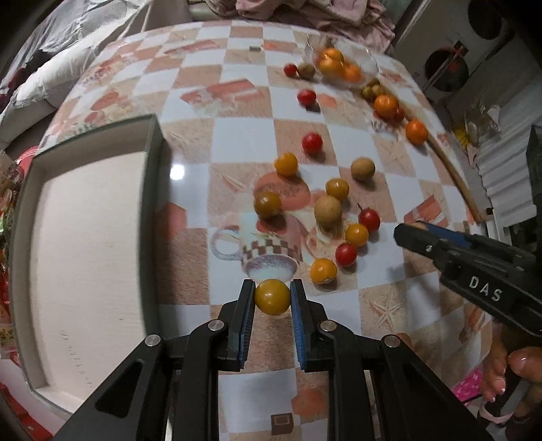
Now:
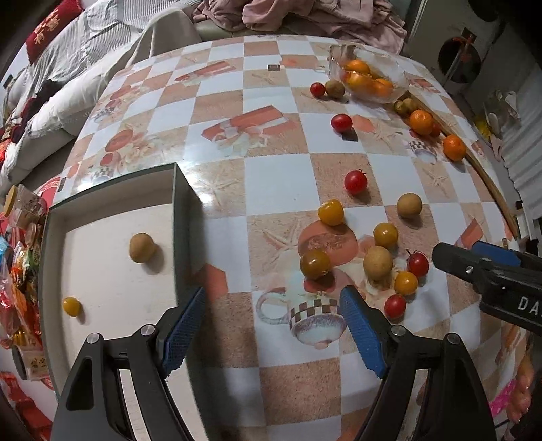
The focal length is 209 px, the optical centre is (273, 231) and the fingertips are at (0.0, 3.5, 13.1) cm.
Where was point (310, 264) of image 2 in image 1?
[262, 202]
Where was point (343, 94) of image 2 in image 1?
[313, 76]
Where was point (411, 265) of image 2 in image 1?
[362, 218]
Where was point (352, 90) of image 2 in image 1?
[322, 73]
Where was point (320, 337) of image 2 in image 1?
[271, 276]
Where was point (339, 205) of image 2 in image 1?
[294, 158]
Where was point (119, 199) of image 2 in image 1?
[98, 148]
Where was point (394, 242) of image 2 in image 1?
[345, 195]
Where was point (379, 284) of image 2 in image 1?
[330, 233]
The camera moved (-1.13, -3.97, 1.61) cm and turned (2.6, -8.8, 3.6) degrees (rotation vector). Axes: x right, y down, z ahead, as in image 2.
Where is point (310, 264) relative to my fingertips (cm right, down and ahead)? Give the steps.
Same point in image 1: (262, 202)
Lens distortion: small
With the camera's turn undone = (262, 202) rotated by (-2.6, 8.8, -3.6) degrees = (293, 211)
Parallax in y = 211 - 264 = -53 px
Pixels from centre = 211 - 231 = -20 px
Depth = (focal length * move down - pixels from centre * move ahead) / parallax = (209 * (-3.97) - (-20) * 1.61) / (-53) = (-829.73 - (-32.2)) / (-53) = -797.53 / (-53) = 15.0 cm
Right of the camera = (x - centre x) * depth / focal length = (310 - 273) * 15.0 / 209 = 2.7 cm
Down from the camera = (y - centre y) * depth / focal length = (264 - 231) * 15.0 / 209 = 2.4 cm
From the fingertips = (right, down, depth) - fingertips = (2.7, 2.4, 15.0) - (0.0, 3.5, 13.1) = (2.7, -1.1, 1.9) cm
If I closed now, would that point be between the fingertips? no
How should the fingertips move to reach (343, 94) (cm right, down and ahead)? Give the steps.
Same point in image 1: (313, 76)
Lens distortion: too large to triangulate
Depth: about 22.5 cm
Right of the camera: about 9.4 cm
Down from the camera: about -18.3 cm
From the fingertips = (right, down, depth) - fingertips = (9.4, -18.3, 22.5) - (0.0, 3.5, 13.1) = (9.4, -21.8, 9.4) cm
If I closed now, would that point be between the fingertips? no
